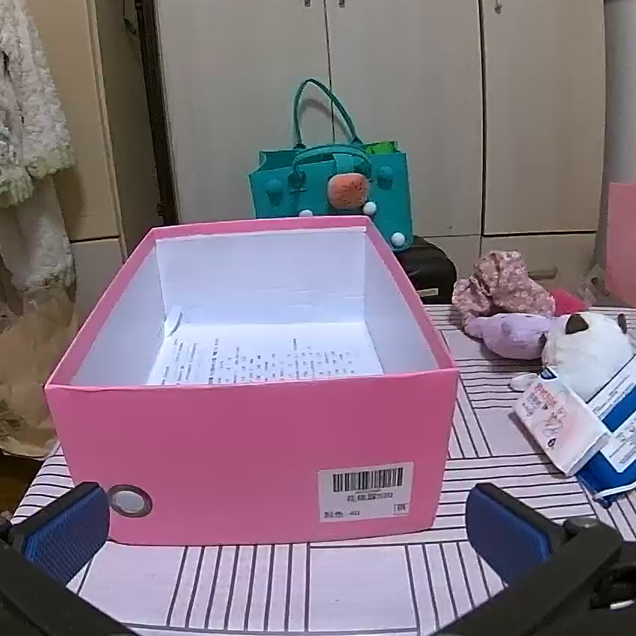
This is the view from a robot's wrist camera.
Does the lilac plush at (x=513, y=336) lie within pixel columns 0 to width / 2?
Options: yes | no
no
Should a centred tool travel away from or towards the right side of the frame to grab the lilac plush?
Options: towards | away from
towards
